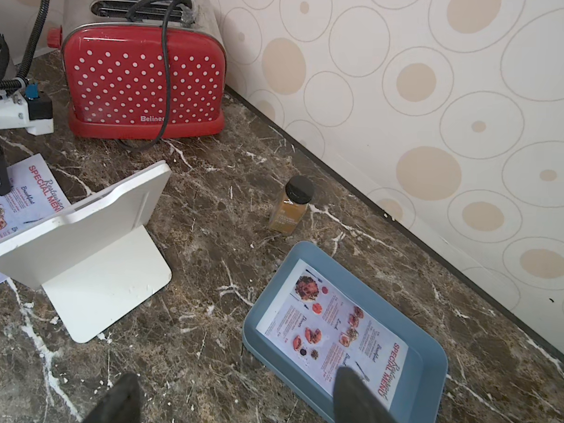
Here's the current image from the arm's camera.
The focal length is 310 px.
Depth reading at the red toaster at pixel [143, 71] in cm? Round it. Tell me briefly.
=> Estimated at 44 centimetres.
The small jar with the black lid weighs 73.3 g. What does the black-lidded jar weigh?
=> The black-lidded jar weighs 73.3 g.
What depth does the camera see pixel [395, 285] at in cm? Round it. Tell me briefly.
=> Roughly 58 centimetres from the viewpoint.
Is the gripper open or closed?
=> The gripper is open.
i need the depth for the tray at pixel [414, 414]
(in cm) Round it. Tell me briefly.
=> 47 centimetres.
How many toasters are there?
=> Just one.
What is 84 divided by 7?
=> 84 divided by 7 is 12.
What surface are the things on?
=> They are on a dark brown, marble-patterned countertop with white veins.
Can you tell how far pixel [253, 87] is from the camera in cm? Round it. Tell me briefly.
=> Approximately 71 centimetres.
